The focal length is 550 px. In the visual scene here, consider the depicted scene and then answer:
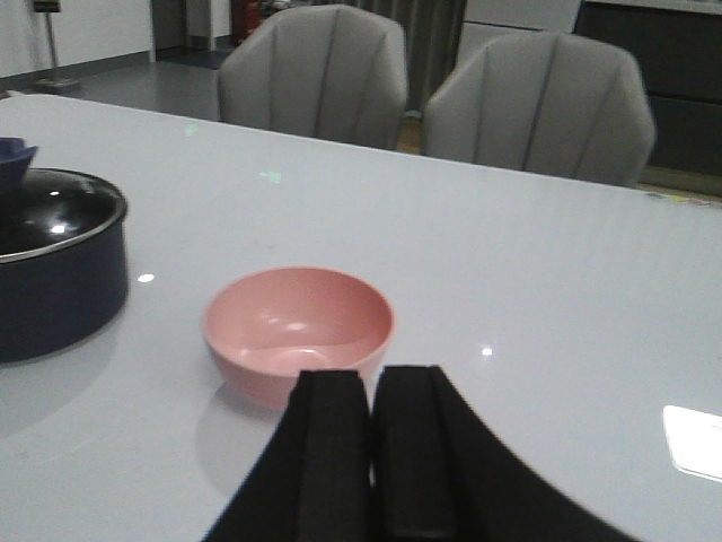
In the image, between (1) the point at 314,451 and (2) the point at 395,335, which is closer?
(1) the point at 314,451

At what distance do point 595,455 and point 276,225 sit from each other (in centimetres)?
41.4

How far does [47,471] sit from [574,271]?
51.6 cm

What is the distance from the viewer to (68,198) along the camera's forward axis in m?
0.456

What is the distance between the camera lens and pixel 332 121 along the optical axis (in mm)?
1422

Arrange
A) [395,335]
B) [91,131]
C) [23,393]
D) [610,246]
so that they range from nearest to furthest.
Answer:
1. [23,393]
2. [395,335]
3. [610,246]
4. [91,131]

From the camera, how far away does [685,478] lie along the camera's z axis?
1.207 feet

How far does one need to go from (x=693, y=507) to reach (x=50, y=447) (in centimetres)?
40.3

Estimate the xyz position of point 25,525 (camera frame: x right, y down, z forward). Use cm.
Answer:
(-17.9, 14.4, 30.1)

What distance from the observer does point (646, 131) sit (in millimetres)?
1118

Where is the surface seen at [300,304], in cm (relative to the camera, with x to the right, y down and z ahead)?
(-4.7, 3.8, 45.7)

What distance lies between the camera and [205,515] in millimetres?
316

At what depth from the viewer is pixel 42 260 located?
1.274 feet

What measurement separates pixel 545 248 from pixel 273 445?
2.011 ft

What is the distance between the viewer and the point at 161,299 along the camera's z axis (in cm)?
50.0

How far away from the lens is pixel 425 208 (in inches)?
28.85

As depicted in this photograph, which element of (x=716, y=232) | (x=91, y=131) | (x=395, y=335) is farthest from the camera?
(x=91, y=131)

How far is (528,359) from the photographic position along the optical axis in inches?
18.33

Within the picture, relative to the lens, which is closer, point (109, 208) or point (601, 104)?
point (109, 208)

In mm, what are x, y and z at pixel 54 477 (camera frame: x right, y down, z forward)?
(-178, 129, 330)

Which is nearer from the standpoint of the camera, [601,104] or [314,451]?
[314,451]

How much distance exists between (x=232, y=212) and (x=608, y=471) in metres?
0.483

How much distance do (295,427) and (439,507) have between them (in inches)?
1.07
